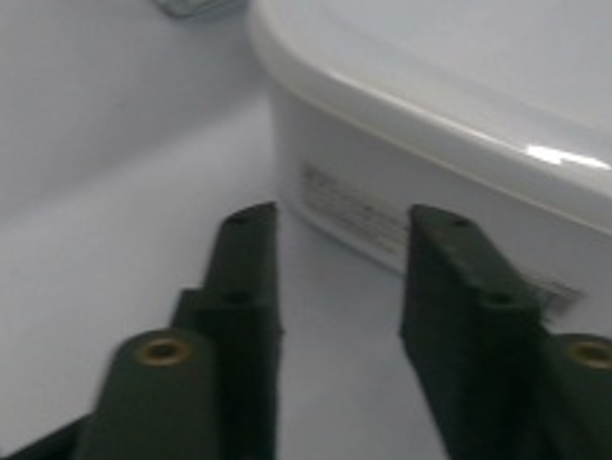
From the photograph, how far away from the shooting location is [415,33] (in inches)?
4.90

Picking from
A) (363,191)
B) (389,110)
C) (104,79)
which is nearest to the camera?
(389,110)

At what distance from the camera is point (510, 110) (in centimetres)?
11.3

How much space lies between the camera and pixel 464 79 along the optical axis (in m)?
0.117

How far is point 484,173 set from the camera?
11.3 centimetres

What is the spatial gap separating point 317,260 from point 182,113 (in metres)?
0.066

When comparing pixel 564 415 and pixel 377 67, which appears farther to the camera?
pixel 377 67

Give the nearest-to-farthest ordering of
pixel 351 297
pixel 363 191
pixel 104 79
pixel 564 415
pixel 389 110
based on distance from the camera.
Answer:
pixel 564 415 → pixel 389 110 → pixel 363 191 → pixel 351 297 → pixel 104 79

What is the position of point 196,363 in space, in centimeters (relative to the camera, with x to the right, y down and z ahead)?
(-1.3, 1.6, 7.3)

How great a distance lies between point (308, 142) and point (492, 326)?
2.80 inches

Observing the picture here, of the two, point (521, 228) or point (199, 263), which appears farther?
point (199, 263)

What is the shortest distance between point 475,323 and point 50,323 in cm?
11.4

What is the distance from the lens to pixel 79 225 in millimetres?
171

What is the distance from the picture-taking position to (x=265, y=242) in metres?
0.100

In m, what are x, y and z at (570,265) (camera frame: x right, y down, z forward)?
(0.052, 0.007, 0.123)

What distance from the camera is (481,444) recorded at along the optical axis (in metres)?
0.085

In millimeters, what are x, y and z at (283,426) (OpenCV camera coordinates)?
(-5, 46, 142)

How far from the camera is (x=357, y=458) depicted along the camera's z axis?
139 mm

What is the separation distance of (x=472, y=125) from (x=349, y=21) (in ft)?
0.110

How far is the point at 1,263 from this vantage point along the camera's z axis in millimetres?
164

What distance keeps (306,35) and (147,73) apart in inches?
3.76
